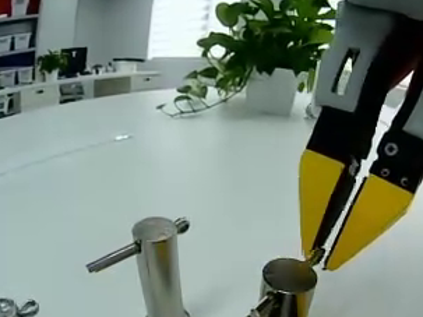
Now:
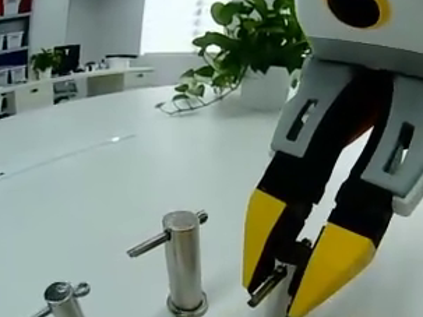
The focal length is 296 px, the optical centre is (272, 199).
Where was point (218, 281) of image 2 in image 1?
[204, 299]
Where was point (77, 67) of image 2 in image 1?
[84, 70]
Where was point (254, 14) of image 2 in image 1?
[260, 15]
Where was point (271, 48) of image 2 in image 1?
[277, 49]
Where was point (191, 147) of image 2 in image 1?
[191, 149]
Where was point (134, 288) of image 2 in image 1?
[111, 303]
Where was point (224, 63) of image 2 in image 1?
[228, 65]
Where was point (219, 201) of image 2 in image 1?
[215, 207]
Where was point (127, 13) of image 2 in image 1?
[135, 17]
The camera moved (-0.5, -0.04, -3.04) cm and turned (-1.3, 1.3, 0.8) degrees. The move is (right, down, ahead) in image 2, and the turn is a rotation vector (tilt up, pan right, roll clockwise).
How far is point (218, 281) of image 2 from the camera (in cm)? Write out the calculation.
Same point in image 1: (204, 299)
Lens distortion: too large to triangulate
Depth by eye ≈ 19.9 cm
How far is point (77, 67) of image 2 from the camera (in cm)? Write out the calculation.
Same point in image 1: (84, 70)
Lens distortion: too large to triangulate
Depth by eye ≈ 269.8 cm
